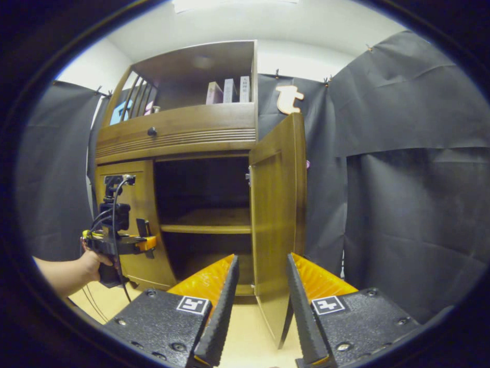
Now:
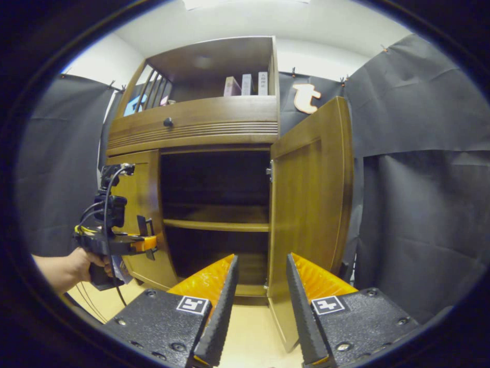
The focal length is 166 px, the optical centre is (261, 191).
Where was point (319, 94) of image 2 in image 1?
[302, 96]
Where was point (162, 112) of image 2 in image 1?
[146, 120]
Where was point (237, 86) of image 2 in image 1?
[219, 91]
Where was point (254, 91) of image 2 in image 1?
[236, 96]
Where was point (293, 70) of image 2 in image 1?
[276, 71]
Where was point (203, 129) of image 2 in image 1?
[186, 137]
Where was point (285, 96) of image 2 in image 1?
[268, 98]
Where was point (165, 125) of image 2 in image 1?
[149, 134]
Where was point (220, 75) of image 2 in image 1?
[203, 80]
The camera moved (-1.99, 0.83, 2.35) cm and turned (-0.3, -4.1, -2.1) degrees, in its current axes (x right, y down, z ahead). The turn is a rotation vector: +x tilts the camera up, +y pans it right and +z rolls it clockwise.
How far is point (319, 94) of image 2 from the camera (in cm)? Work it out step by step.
Match in image 1: (302, 96)
Lens distortion: too large to triangulate
Depth: about 107.6 cm
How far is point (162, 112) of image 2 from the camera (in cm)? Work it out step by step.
Match in image 1: (146, 120)
Lens distortion: too large to triangulate
Depth: about 36.7 cm
